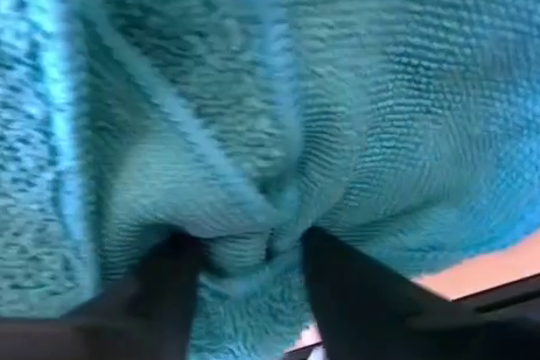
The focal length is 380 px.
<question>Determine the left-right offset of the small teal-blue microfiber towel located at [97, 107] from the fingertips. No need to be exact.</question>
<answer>Left 0.03 metres.</answer>
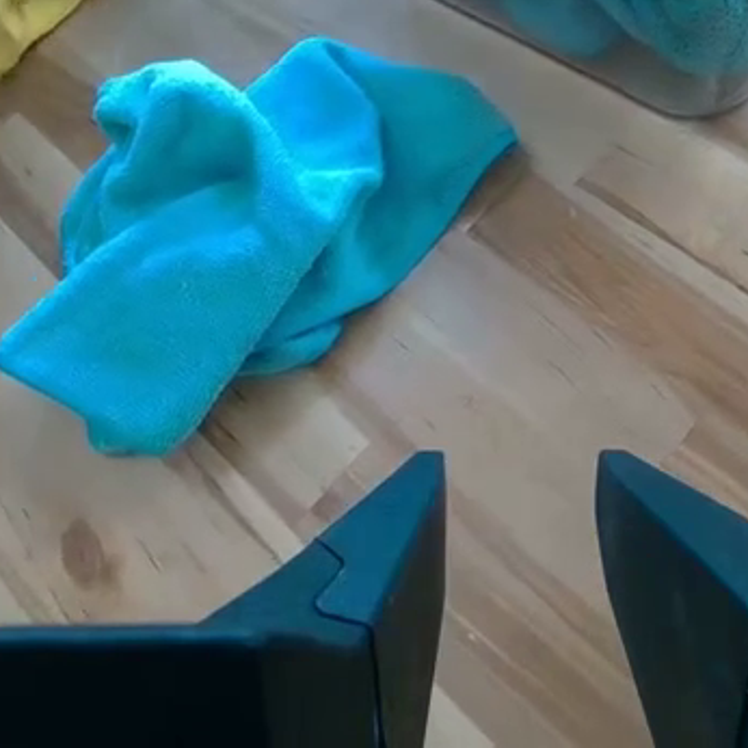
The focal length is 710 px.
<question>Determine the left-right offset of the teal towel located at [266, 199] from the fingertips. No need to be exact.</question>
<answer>Left 0.08 metres.</answer>
